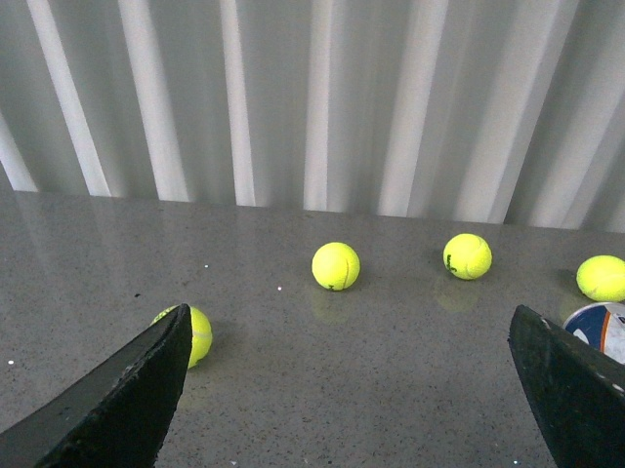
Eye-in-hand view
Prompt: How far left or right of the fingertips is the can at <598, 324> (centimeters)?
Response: Should be 27.4 centimeters right.

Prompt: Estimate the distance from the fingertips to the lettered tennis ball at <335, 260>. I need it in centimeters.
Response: It measures 42.8 centimeters.

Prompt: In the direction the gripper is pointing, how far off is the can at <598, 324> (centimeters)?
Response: Roughly 21.0 centimeters ahead of the tips.

